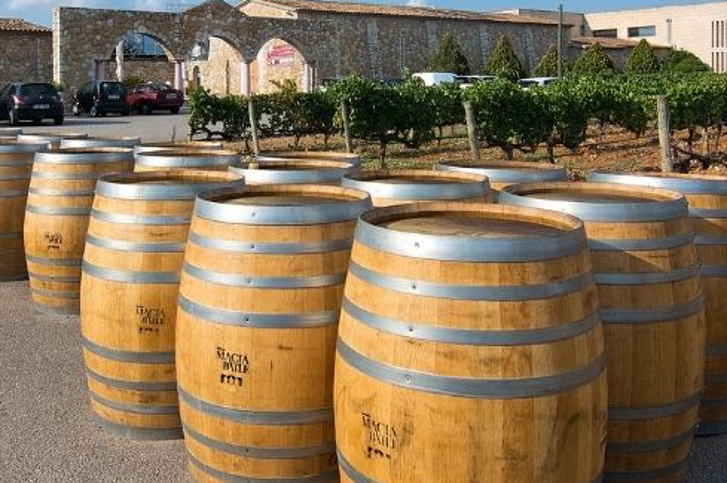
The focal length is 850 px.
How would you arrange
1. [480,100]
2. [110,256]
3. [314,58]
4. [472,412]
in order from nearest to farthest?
[472,412] < [110,256] < [480,100] < [314,58]

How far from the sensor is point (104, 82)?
3326cm

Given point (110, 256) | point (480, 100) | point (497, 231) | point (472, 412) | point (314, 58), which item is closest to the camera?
point (472, 412)

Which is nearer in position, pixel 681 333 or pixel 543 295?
pixel 543 295

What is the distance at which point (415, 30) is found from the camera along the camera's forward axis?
49705mm

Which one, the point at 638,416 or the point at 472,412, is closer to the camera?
the point at 472,412

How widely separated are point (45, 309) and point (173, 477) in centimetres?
253

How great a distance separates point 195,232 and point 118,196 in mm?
771

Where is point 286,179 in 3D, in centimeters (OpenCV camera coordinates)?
(-37, -30, 405)

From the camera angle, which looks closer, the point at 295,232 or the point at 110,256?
the point at 295,232

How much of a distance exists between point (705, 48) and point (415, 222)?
72.1m

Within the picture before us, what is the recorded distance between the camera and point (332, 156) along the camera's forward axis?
17.9ft

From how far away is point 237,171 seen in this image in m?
4.63

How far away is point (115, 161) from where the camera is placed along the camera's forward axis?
5.52 m

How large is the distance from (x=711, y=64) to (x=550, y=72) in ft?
59.5

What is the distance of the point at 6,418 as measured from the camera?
13.2 ft

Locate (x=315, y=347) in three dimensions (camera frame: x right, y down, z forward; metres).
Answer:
(-0.18, 0.37, 3.06)

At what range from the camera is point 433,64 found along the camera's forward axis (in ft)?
159

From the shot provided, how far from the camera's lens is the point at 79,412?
4.12 meters

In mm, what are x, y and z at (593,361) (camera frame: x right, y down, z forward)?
(665, 350, 2669)

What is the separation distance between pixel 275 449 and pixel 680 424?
1.50 metres

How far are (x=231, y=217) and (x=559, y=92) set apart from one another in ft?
56.0

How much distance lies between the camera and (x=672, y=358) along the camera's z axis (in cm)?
330
